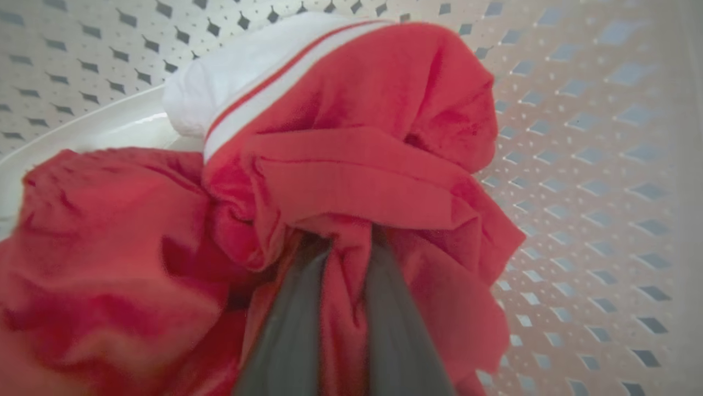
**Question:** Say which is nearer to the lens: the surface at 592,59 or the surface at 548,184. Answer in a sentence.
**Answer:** The nearer one is the surface at 592,59.

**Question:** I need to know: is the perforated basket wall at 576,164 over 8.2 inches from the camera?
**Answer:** no

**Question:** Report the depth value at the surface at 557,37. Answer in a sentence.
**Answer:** I'd estimate 3.7 inches.

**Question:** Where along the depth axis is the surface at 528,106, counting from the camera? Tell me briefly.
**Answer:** About 4.6 inches.

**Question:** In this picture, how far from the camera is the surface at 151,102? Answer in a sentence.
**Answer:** It's 5.5 inches away.

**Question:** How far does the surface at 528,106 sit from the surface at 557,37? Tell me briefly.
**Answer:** ~1.2 inches

